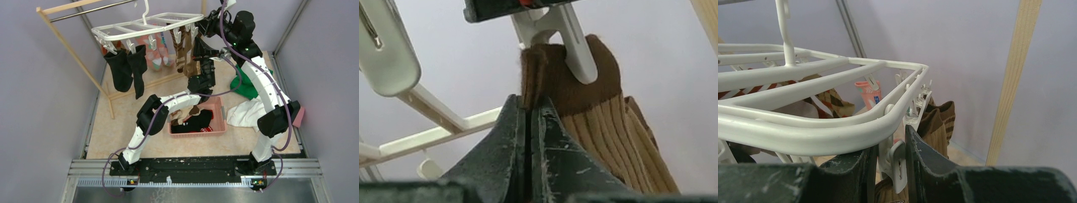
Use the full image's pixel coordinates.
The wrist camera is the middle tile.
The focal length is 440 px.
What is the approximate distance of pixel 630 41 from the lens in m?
0.504

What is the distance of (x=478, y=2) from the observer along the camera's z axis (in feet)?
0.310

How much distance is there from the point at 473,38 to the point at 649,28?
244 mm

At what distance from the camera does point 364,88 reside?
28.45 inches

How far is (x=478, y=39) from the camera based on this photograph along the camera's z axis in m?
0.599

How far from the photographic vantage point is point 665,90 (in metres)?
0.505

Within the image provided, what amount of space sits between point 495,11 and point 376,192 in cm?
6.4

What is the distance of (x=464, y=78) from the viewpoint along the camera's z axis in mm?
633

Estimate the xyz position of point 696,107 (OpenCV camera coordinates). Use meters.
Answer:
(0.176, 0.006, 0.495)

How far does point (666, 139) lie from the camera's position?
1.724 feet

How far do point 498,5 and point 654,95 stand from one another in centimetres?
44.3

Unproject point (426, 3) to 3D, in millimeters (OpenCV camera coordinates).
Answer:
(-163, -142, 617)

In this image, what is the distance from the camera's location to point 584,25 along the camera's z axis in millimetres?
522

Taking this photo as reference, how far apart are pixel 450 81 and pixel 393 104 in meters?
0.126

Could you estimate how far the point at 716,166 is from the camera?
50.7 centimetres

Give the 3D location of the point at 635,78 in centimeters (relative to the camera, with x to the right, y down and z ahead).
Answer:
(11.4, -2.8, 51.7)

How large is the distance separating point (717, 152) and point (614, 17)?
0.191 metres

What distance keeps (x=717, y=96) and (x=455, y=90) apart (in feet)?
1.179
